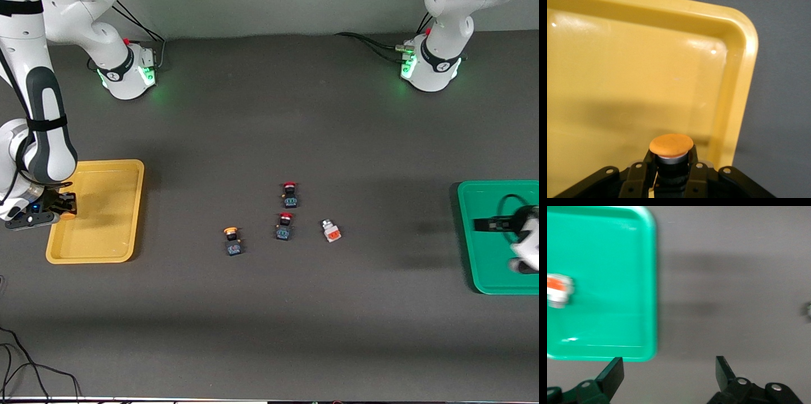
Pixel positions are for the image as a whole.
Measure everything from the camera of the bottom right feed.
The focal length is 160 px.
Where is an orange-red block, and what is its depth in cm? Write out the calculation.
Position in the image: (557, 290)
Endpoints: (560, 274), (560, 308)
Size in pixels = 308 - 274 = 34 px
Physical size ≈ 6.7 cm
Distance = focal length * physical size / size in pixels = 160 * 6.7 / 34 = 31.5 cm
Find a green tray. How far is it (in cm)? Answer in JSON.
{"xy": [608, 255], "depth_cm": 30.1}
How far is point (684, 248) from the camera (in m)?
0.301
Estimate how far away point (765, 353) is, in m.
0.425
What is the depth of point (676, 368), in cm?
44.0
